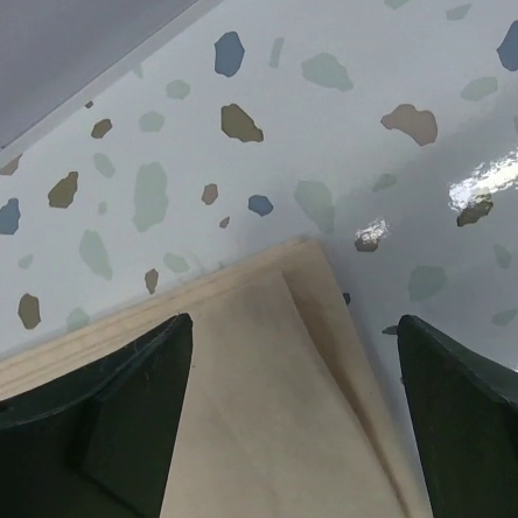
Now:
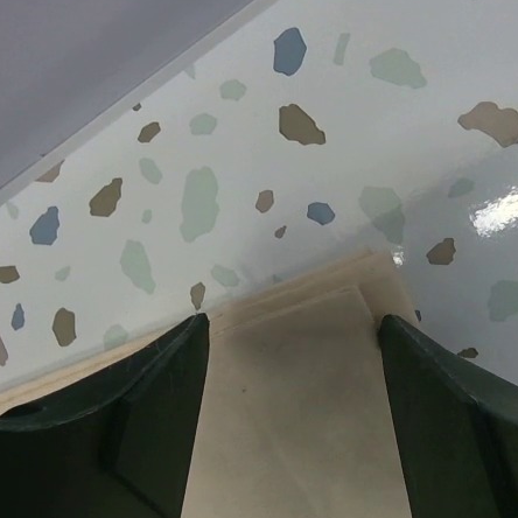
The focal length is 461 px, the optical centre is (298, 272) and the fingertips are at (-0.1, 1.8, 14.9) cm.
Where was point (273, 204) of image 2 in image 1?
[217, 197]
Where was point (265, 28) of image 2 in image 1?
[206, 31]
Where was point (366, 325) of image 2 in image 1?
[300, 305]
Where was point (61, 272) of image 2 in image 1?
[24, 260]
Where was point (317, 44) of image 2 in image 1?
[254, 48]
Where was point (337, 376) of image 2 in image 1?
[276, 353]
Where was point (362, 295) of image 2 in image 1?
[297, 279]
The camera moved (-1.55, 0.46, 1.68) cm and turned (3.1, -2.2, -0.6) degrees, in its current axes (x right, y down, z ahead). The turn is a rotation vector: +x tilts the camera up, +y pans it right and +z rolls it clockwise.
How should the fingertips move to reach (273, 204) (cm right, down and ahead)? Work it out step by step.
Match in image 1: (217, 197)
Lens distortion: small
With the camera's turn undone = (217, 197) rotated by (-3.1, 2.2, 0.6) degrees = (236, 222)
Disparity in x = 236 − 273 = -37 px
Pixels from centre = 236 − 298 = -62 px
Depth = (focal length × move right − pixels from centre × move ahead) ÷ disparity = (461 × (-1.55) − (-62) × 1.68) ÷ (-37) = (-714.55 − (-104.16)) ÷ (-37) = -610.39 ÷ (-37) = 16.5 cm
Right of the camera = (x − centre x) × depth ÷ focal length = (273 − 298) × 16.5 ÷ 461 = -0.9 cm
Down from the camera = (y − centre y) × depth ÷ focal length = (204 − 272) × 16.5 ÷ 461 = -2.4 cm
From the fingertips = (right, down, depth) − fingertips = (-0.9, -2.4, 16.5) − (-0.1, 1.8, 14.9) = (-0.8, -4.2, 1.6) cm
Between the fingers? no
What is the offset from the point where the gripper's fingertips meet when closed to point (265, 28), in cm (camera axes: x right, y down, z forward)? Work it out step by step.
Match in image 1: (206, 31)
Lens distortion: small
With the camera's turn undone = (206, 31) rotated by (-3.1, 2.2, 0.6) degrees = (229, 63)
Disparity in x = 229 − 265 = -36 px
Pixels from centre = 229 − 298 = -69 px
Depth = (focal length × move right − pixels from centre × move ahead) ÷ disparity = (461 × (-1.55) − (-69) × 1.68) ÷ (-36) = (-714.55 − (-115.92)) ÷ (-36) = -598.63 ÷ (-36) = 16.6 cm
Right of the camera = (x − centre x) × depth ÷ focal length = (265 − 298) × 16.6 ÷ 461 = -1.2 cm
Down from the camera = (y − centre y) × depth ÷ focal length = (28 − 272) × 16.6 ÷ 461 = -8.8 cm
From the fingertips = (right, down, depth) − fingertips = (-1.2, -8.8, 16.6) − (-0.1, 1.8, 14.9) = (-1.1, -10.6, 1.7) cm
Between the fingers? no
